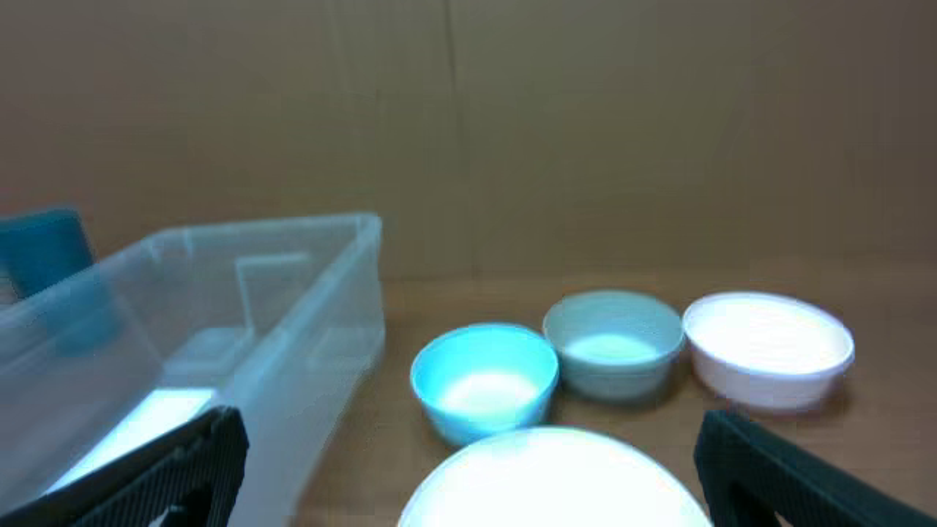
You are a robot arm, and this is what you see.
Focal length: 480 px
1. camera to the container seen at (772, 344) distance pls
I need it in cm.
approx. 42.3 centimeters
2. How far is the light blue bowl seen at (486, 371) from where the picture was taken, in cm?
approx. 44.9 centimeters
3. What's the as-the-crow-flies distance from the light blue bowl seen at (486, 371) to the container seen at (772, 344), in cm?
approx. 25.8 centimeters
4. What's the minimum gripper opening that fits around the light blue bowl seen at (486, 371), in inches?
approx. 4.8 inches
